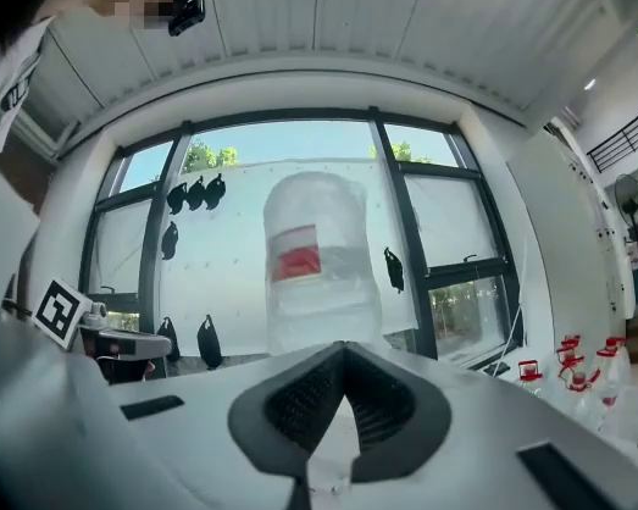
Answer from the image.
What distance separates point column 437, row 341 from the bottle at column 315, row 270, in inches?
45.4 in.
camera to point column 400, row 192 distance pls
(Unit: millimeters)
1145 mm.
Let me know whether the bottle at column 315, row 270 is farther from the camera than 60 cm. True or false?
False.
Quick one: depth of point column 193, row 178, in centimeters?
125.9 cm.
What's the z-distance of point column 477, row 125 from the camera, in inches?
43.8 in.
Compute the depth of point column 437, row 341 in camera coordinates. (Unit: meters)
1.000 m.
